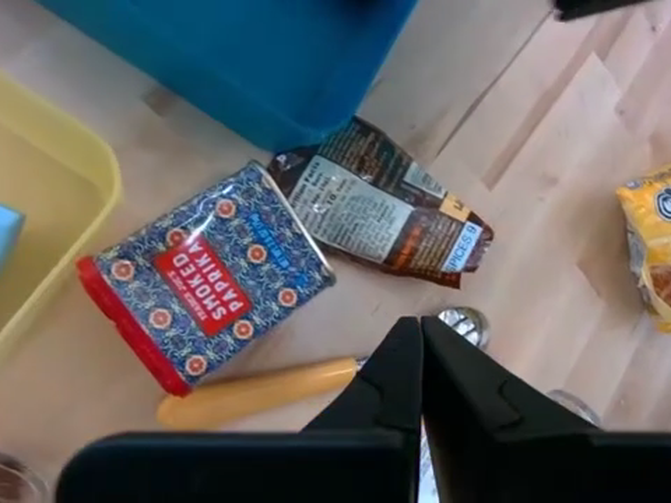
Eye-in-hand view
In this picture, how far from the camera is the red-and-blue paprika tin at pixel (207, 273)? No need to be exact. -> 19 cm
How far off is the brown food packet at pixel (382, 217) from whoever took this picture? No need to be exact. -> 24 cm
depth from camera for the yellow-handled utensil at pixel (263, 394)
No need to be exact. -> 23 cm
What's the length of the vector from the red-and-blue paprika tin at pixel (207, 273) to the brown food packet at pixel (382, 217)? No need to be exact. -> 10 cm
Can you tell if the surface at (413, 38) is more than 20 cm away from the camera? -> yep
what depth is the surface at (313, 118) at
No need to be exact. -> 25 cm
